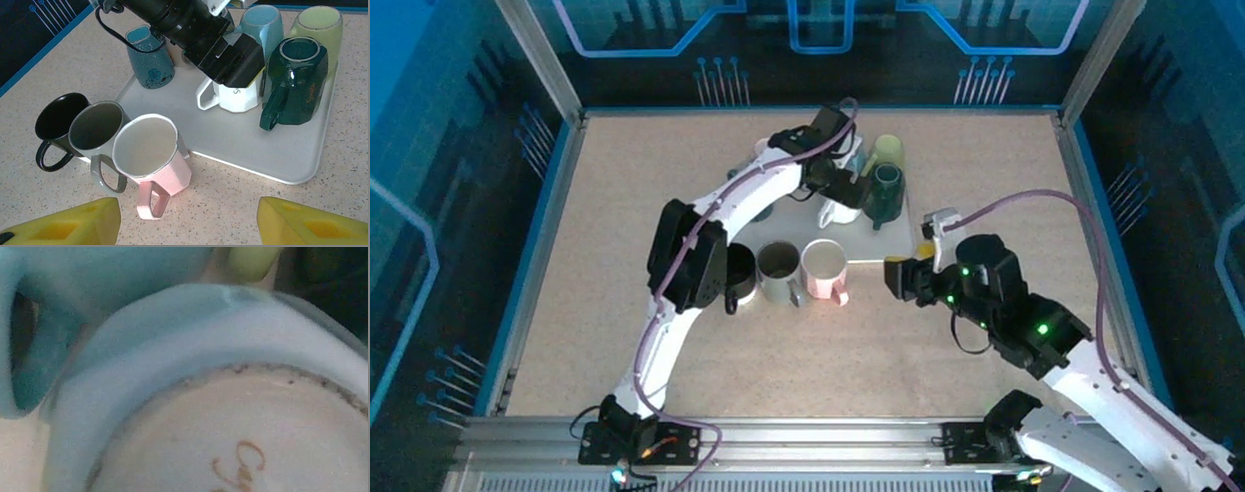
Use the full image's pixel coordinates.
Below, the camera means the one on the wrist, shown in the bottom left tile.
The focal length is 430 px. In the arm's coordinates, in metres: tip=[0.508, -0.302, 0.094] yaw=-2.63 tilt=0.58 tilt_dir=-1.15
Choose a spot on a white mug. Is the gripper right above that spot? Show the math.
White mug: pixel (253, 489)
Going straight down, the gripper lands at: (186, 481)
Offset right in the picture ~ 0.007 m
Offset up in the picture ~ 0.009 m
Picture right, in the arm's axes = (cos(yaw), sin(yaw)) = (cos(-2.63), sin(-2.63)) = (-0.872, -0.490)
Picture up, in the arm's axes = (-sin(yaw), cos(yaw)) = (0.490, -0.872)
Move = offset right * picture right + offset up * picture up = 0.007 * (-0.872, -0.490) + 0.009 * (0.490, -0.872) = (-0.002, -0.011) m
Goal = tip + move = (0.508, -0.302) + (-0.002, -0.011) = (0.506, -0.313) m
Distance to move = sqrt((-0.002)**2 + (-0.011)**2) = 0.011 m
Lined up (within 0.02 m)? 0.011 < 0.02, so yes
